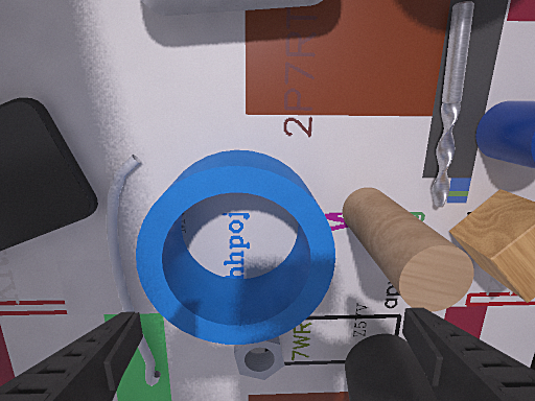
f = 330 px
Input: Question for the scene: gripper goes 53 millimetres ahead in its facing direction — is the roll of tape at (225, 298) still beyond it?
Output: yes
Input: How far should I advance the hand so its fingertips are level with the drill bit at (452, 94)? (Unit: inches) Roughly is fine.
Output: Close to 4 inches.
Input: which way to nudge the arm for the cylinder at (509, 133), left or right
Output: For the cylinder at (509, 133), it's right.
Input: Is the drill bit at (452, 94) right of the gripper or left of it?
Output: Pretty sure it's right.
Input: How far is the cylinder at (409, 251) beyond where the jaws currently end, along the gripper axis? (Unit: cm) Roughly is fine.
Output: Around 4 centimetres to go.
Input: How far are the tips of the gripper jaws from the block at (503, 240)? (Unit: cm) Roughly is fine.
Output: Approximately 16 centimetres.
